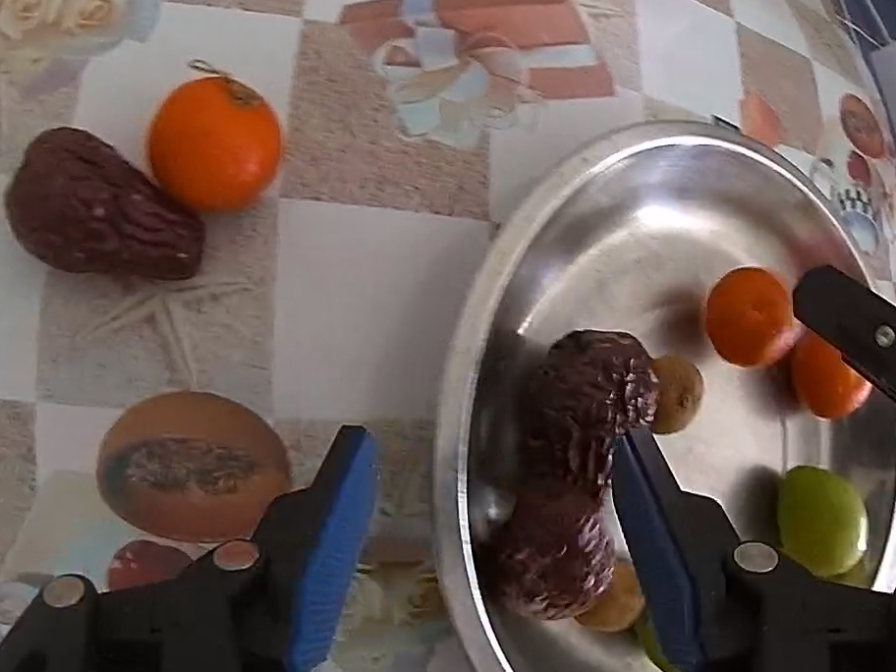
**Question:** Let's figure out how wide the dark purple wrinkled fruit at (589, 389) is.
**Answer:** 3.3 cm

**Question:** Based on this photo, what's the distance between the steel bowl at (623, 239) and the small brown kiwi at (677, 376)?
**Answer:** 5.1 cm

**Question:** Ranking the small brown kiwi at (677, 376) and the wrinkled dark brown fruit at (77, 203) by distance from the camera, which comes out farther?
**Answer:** The small brown kiwi

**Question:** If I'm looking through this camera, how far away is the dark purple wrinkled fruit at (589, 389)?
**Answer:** 15.4 cm

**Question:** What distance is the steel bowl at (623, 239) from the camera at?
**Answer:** 20.1 cm

